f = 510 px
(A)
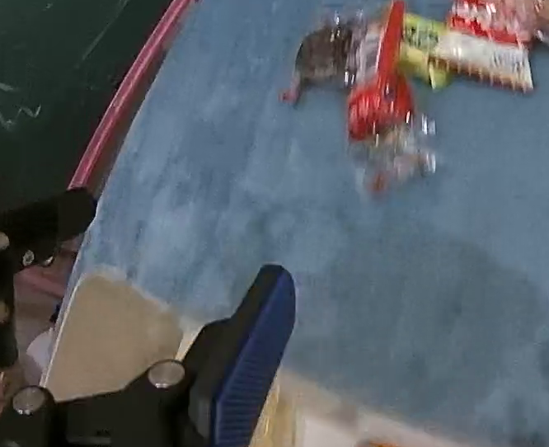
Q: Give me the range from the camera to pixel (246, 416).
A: 9.6 centimeters
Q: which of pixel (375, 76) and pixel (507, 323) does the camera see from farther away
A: pixel (375, 76)
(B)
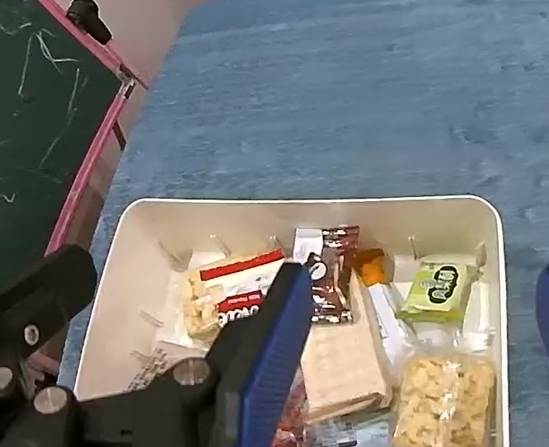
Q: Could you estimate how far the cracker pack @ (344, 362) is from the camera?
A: 33.8 centimeters
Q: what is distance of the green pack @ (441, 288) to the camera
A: 36.1 centimeters
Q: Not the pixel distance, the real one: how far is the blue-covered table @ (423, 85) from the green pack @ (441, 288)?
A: 24.7 centimeters
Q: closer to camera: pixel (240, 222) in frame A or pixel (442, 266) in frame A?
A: pixel (442, 266) in frame A
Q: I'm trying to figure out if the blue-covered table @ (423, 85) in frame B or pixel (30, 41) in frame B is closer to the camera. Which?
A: the blue-covered table @ (423, 85) in frame B
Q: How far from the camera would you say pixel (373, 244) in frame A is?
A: 30.4 centimeters
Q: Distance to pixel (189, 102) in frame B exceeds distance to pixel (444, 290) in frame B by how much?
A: 26.0 centimeters
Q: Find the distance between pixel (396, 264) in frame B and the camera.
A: 41.9 centimeters
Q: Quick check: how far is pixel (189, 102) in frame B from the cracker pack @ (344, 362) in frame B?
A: 40.1 centimeters
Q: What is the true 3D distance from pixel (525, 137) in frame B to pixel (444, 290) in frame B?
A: 18.9 centimeters
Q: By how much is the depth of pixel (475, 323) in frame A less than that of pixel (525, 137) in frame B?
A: 17.0 centimeters
